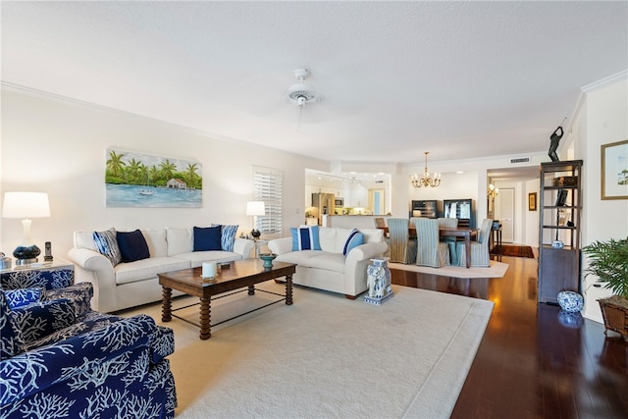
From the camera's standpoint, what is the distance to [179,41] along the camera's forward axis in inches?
92.8

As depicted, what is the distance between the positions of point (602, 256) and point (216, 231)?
455 cm

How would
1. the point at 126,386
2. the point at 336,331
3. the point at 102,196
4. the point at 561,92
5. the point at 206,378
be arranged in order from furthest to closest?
1. the point at 102,196
2. the point at 561,92
3. the point at 336,331
4. the point at 206,378
5. the point at 126,386

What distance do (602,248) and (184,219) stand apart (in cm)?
519

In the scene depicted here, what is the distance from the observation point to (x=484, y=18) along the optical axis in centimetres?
204

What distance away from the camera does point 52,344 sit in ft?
4.10

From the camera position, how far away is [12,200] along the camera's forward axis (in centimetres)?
287

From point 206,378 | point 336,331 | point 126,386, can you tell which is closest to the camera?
point 126,386

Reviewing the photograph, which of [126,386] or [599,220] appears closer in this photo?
[126,386]

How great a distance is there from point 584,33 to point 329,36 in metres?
1.91

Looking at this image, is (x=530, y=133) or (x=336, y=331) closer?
(x=336, y=331)

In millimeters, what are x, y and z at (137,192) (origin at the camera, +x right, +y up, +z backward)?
(-2548, 241, -4301)

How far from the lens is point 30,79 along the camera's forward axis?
311 cm

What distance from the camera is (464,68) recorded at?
9.09 feet

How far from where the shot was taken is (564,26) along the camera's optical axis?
2135 millimetres

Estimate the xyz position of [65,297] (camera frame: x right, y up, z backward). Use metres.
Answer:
(-1.47, -0.52, -1.75)

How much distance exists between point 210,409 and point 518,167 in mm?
7840

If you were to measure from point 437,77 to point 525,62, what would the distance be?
732mm

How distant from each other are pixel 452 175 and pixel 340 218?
4.37m

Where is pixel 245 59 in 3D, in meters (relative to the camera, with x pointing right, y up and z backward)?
(-0.60, 1.32, -2.61)

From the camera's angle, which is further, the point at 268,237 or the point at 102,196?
the point at 268,237

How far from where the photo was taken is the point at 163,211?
4617mm

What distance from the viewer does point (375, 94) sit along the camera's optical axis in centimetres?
341
